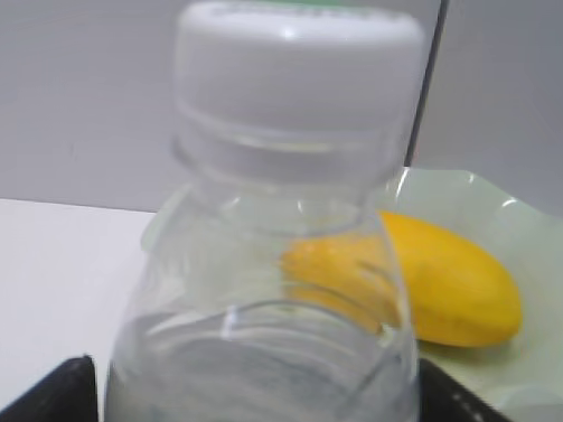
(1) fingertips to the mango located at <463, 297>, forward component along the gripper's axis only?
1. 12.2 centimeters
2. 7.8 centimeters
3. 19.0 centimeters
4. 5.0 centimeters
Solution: 1
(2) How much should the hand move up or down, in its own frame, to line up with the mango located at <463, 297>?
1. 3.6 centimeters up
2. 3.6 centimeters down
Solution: 2
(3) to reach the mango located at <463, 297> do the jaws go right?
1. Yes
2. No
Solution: 1
